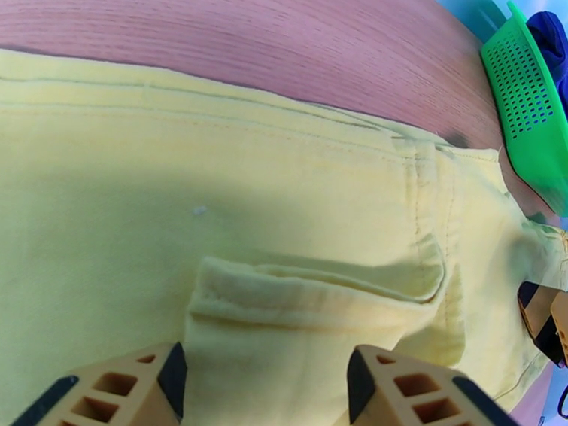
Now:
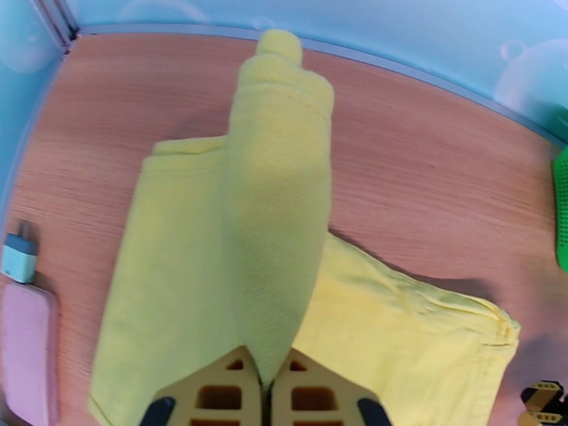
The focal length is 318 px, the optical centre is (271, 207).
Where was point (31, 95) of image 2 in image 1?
out of view
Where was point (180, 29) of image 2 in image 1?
out of view
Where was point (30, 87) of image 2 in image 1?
out of view
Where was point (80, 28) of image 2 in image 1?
out of view
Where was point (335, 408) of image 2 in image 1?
on the gripper
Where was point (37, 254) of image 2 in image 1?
out of view
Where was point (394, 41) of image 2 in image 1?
out of view
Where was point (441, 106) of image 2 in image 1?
out of view
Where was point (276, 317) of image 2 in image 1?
moved
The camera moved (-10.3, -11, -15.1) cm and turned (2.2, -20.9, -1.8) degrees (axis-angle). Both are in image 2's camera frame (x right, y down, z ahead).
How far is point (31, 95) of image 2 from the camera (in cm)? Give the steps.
Same point in image 1: out of view, so can't triangulate
Estimated depth ≈ 34.6 cm
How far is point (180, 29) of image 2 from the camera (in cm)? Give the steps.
Same point in image 1: out of view, so can't triangulate
Estimated depth ≈ 36.1 cm
